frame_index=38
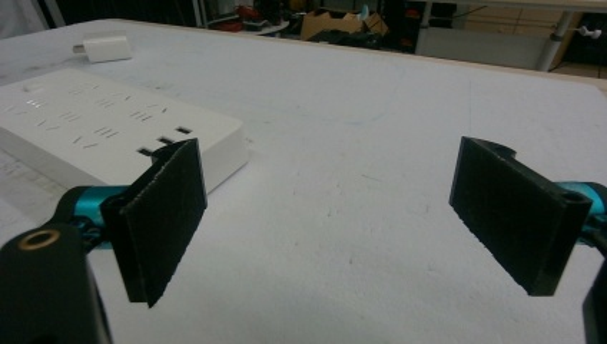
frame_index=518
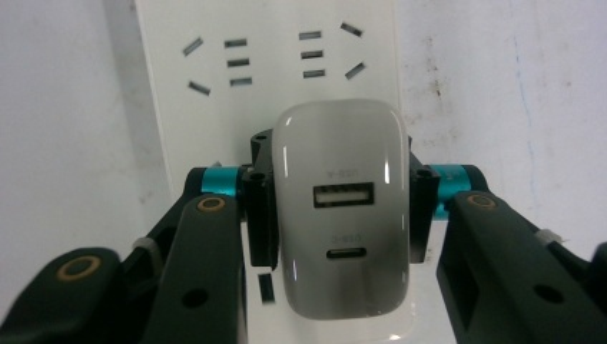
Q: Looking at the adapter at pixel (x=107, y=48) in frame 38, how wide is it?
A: Just about 3.2 cm.
